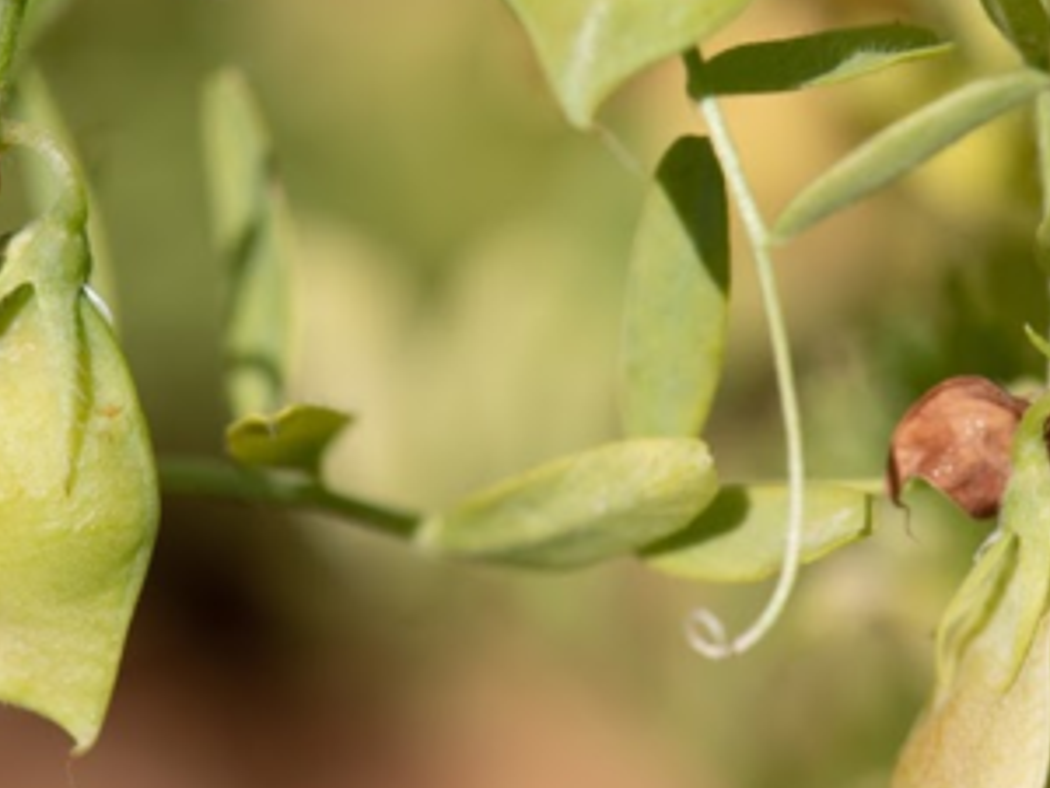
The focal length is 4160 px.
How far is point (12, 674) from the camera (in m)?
0.123
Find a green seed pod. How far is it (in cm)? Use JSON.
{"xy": [992, 705], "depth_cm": 12.1}
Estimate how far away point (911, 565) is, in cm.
18.1
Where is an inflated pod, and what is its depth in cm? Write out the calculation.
Location: (15, 488)
Edge pixels: (8, 698), (29, 229)
Span in pixels = √((29 - 8)² + (698 - 229)²) = 469 px
Physical span ≈ 1.4 cm
Depth = focal length · physical span / span in pixels = 4160 · 1.4 / 469 = 12.4 cm
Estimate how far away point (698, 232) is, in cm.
13.5
